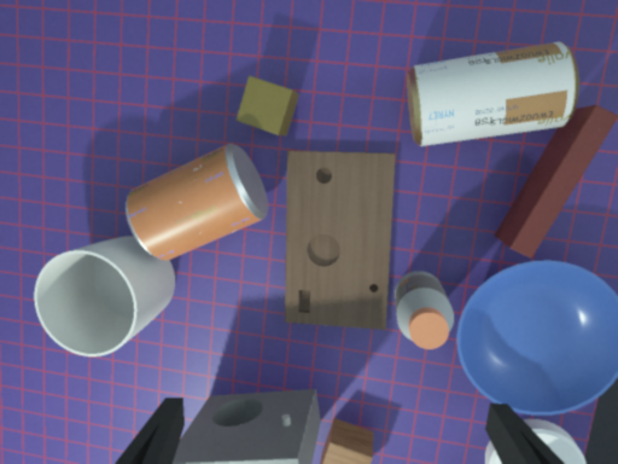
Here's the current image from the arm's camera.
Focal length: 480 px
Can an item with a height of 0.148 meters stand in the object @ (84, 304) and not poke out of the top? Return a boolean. false
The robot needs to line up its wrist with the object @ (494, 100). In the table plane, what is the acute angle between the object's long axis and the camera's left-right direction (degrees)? 8 degrees
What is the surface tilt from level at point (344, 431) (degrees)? 90 degrees
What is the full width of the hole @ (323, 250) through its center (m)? 0.032 meters
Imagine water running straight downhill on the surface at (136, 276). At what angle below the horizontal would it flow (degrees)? 89 degrees
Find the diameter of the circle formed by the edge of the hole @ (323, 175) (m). 0.015 meters
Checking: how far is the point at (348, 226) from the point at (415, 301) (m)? 0.102 meters
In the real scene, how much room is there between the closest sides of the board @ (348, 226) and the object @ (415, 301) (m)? 0.007 meters
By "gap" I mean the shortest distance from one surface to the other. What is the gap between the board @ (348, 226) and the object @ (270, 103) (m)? 0.014 meters
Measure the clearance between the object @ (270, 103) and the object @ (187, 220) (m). 0.021 meters
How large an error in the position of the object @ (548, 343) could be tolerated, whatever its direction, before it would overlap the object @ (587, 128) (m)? 0.008 meters
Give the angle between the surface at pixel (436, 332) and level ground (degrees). 0 degrees
